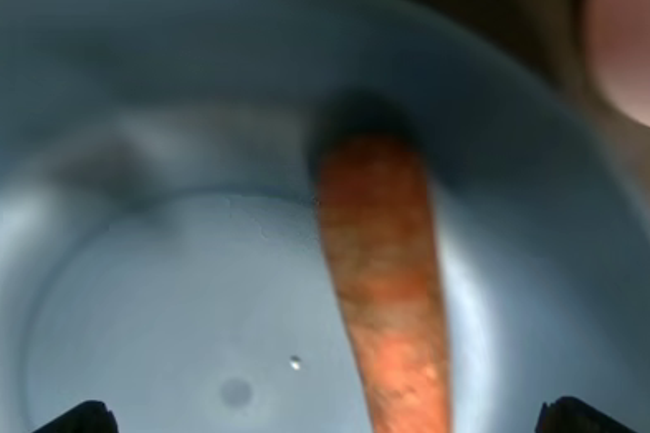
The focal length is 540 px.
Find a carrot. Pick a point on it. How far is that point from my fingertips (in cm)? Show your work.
Where the fingertips would meet: pixel (319, 428), depth ≈ 9.5 cm
Carrot: pixel (374, 204), depth ≈ 11.4 cm
Ahead = object depth - fingertip depth = 11.4 - 9.5 = 1.9 cm
Right of the fingertips ≈ 1.2 cm
Down from the fingertips ≈ -4.1 cm
Total distance = sqrt(ahead^2 + right^2 + down^2) = sqrt(1.9^2 + 1.2^2 + (-4.1)^2) = 4.7 cm
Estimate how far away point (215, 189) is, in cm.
13.6
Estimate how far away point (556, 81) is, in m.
0.136
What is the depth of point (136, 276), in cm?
14.1
